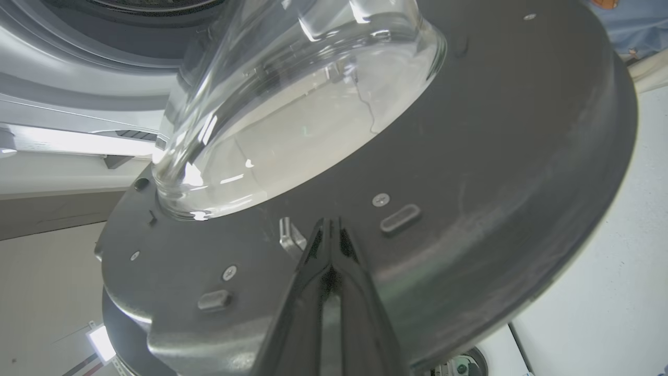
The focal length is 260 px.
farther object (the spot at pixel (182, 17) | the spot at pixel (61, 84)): The spot at pixel (182, 17)
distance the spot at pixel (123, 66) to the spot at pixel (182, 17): 9.3 cm
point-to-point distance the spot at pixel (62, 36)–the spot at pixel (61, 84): 5.8 cm
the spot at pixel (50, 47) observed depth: 23.5 cm
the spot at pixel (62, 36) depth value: 23.2 cm
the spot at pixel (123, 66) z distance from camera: 29.6 cm
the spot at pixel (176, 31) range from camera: 31.1 cm
